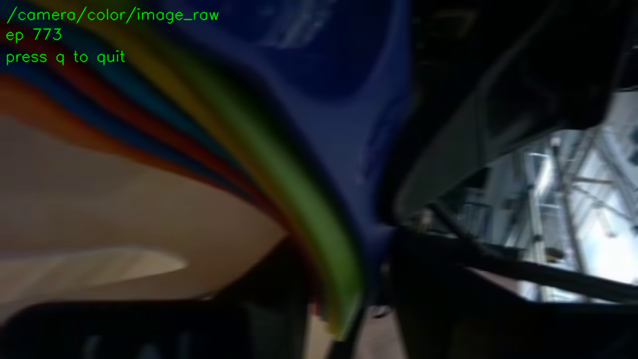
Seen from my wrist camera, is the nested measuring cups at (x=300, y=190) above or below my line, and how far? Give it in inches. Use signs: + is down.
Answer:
-1.1
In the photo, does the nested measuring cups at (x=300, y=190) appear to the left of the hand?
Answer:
Yes
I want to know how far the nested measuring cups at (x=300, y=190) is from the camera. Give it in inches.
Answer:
2.9
